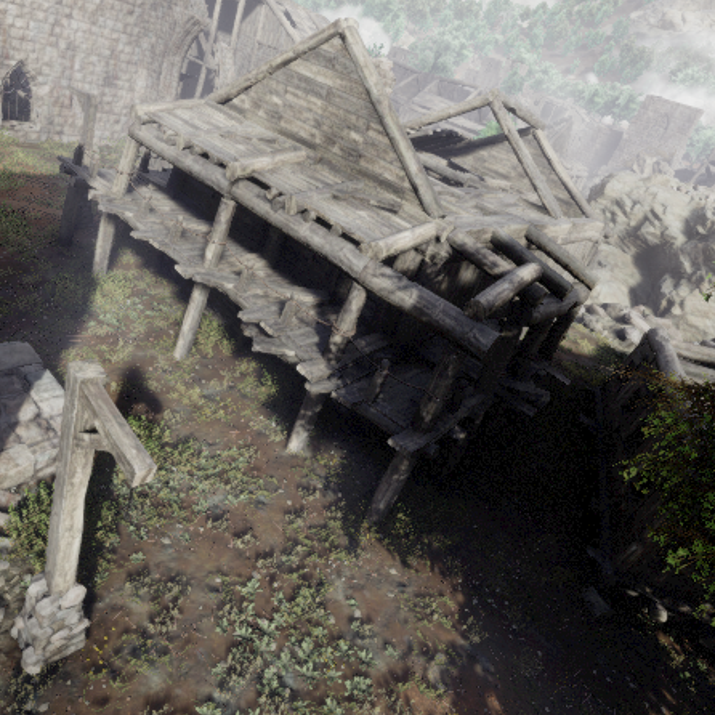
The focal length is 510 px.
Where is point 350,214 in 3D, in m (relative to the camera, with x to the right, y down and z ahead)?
(-0.19, -3.20, 11.15)

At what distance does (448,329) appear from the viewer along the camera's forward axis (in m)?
9.39

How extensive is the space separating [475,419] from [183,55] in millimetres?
26476

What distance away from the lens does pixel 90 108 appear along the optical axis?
649 inches

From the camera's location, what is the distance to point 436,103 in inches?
1930

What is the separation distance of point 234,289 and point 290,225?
2319mm

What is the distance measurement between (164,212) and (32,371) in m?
6.34

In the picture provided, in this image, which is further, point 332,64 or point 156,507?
point 332,64

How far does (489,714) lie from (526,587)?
2.94 m

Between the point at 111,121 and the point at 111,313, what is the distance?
64.0ft

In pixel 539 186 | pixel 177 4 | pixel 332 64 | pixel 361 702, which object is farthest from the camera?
pixel 177 4

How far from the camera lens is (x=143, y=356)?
13.3m

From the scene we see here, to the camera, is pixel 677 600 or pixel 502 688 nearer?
pixel 502 688

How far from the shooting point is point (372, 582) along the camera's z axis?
9.92m

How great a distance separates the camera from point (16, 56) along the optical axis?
73.5 ft

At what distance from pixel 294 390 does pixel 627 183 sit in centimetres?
2726

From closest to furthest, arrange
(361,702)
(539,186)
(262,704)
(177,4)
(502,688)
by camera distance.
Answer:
(262,704), (361,702), (502,688), (539,186), (177,4)

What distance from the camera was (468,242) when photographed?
448 inches

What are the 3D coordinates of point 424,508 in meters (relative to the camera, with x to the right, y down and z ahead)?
(1.44, 3.37, 12.01)

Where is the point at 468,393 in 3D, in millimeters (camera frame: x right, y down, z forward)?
(2386, 738, 11568)

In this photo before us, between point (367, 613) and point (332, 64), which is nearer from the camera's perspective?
point (367, 613)

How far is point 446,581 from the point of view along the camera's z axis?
34.6 ft

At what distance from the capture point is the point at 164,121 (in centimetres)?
1315
